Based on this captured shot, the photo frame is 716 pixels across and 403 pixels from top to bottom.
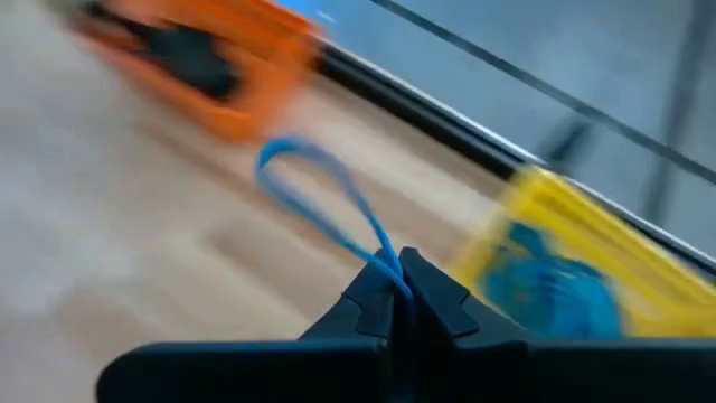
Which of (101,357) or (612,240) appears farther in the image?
(612,240)

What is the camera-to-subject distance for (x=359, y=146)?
1.015 feet

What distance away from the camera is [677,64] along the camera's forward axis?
1657 mm

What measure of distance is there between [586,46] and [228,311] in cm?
192.6

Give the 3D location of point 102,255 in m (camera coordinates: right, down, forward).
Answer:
(-0.175, 0.036, 0.240)

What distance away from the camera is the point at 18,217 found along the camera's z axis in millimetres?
243

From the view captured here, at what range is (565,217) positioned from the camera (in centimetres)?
26.0

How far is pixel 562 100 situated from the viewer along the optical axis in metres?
1.409

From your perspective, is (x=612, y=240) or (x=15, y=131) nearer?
(x=612, y=240)

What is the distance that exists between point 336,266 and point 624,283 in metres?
0.209

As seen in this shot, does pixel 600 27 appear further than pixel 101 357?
Yes

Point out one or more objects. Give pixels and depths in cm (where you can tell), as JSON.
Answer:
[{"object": "yellow basket", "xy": [559, 269], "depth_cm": 25.2}, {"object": "blue rubber band", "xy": [308, 184]}]

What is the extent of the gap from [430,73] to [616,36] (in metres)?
1.034

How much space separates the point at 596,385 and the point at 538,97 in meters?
1.572

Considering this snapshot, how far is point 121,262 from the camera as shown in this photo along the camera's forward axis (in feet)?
0.786

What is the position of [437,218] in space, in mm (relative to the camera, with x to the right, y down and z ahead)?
(58, 14, 288)

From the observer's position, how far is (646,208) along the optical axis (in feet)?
4.154

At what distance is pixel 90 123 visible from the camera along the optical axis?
0.929ft
